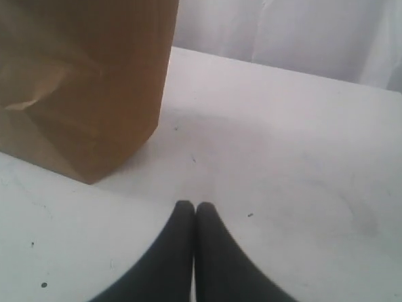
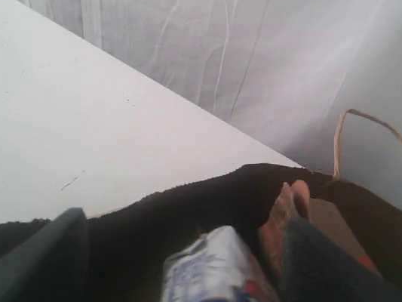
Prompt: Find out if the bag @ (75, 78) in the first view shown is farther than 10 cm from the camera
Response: Yes.

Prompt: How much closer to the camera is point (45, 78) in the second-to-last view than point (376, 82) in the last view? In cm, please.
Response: 19.9 cm.

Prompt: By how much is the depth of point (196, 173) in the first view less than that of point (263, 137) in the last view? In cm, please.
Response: 29.1 cm.

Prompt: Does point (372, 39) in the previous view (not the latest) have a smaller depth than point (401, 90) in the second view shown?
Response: No.

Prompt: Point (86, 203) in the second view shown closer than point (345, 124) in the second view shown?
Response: Yes.

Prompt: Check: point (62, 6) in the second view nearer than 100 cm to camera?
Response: Yes.

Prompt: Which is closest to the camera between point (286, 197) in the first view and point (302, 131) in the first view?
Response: Point (286, 197) in the first view.

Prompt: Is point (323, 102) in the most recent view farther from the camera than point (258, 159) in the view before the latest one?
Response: Yes.

